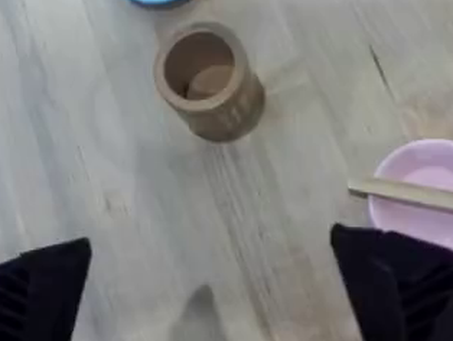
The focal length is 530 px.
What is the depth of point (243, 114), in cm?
33.9
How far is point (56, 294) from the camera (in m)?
0.157
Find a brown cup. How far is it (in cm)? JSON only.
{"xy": [202, 46], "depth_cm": 33.6}
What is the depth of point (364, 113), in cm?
35.2
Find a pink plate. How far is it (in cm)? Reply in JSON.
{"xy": [442, 163], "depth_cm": 33.1}
